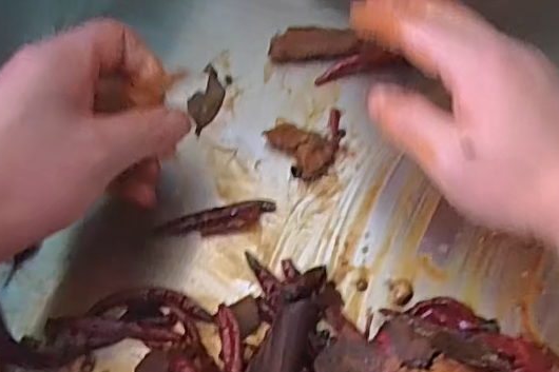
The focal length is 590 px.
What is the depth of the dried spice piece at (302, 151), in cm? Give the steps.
Endpoints: (264, 134), (333, 159)
Physical span ≈ 4.0 cm
Span in the image = √((333 − 264)² + (159 − 134)²) = 73 px
Distance from the camera = focal length × physical span ÷ span in the image = 590 × 4.0 ÷ 73 = 32.3 cm
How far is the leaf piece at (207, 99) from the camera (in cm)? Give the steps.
Endpoints: (209, 63), (197, 136)
Physical span ≈ 4.1 cm
Span in the image = √((209 − 197)² + (136 − 63)²) = 74 px
Distance from the camera = focal length × physical span ÷ span in the image = 590 × 4.1 ÷ 74 = 32.7 cm
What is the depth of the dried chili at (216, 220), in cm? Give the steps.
Endpoints: (157, 232), (276, 207)
Physical span ≈ 6.3 cm
Span in the image = √((276 − 157)² + (232 − 207)²) = 122 px
Distance from the camera = focal length × physical span ÷ span in the image = 590 × 6.3 ÷ 122 = 30.5 cm
